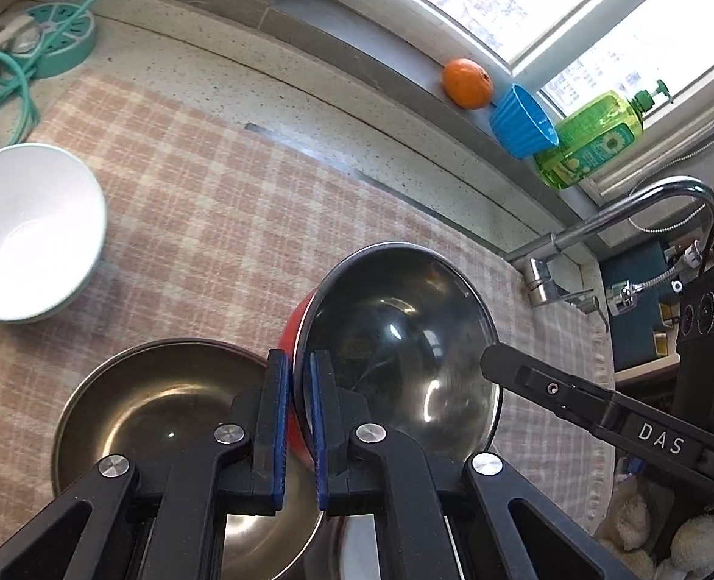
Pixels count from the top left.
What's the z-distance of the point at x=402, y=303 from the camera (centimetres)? It's about 18.0 cm away.
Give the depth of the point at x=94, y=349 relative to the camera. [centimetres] 19.5 cm, roughly.
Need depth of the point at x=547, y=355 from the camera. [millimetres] Around 491 mm.
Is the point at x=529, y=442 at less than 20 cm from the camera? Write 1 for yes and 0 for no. 0
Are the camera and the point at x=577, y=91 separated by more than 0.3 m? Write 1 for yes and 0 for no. 1
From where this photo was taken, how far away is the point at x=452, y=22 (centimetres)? Looks like 44.7 cm.
